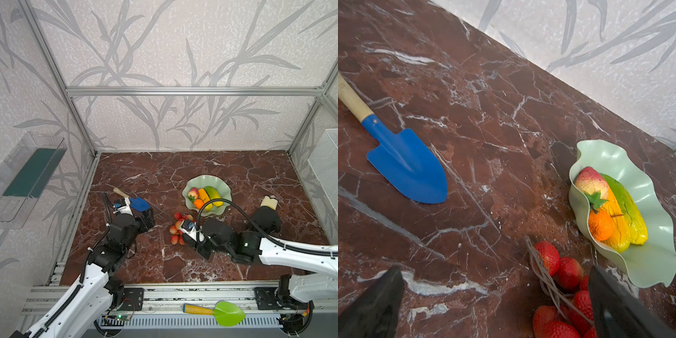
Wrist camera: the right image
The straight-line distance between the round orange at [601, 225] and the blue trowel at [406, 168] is twenty-eight centimetres.
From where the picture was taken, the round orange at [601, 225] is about thirty centimetres away.
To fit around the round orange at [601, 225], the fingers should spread four centimetres.
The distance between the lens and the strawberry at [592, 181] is thirty centimetres.
